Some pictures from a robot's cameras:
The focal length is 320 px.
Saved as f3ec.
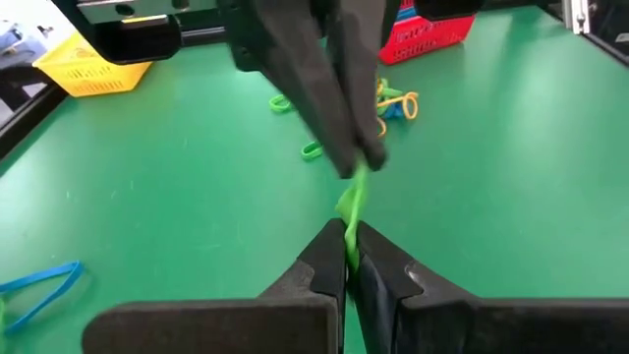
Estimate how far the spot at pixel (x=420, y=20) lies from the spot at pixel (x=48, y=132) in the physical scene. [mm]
483 mm

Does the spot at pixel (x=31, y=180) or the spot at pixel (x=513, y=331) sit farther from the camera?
the spot at pixel (x=31, y=180)

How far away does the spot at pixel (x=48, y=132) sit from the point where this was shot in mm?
399 mm

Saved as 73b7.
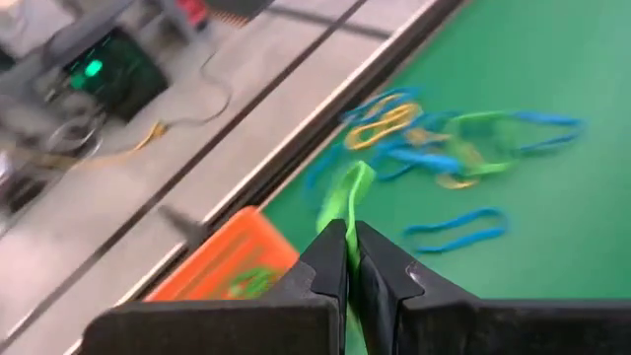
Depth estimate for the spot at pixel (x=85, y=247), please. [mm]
1721 mm

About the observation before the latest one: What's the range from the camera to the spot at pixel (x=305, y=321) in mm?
35 mm

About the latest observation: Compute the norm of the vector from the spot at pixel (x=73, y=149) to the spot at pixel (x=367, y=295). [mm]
2853 mm

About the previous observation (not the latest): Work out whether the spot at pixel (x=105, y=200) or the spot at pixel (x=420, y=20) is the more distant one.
the spot at pixel (x=420, y=20)

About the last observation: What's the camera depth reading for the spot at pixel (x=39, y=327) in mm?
1526 mm

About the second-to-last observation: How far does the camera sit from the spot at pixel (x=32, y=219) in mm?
294 mm

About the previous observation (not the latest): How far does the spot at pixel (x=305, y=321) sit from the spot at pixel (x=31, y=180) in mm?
426 mm

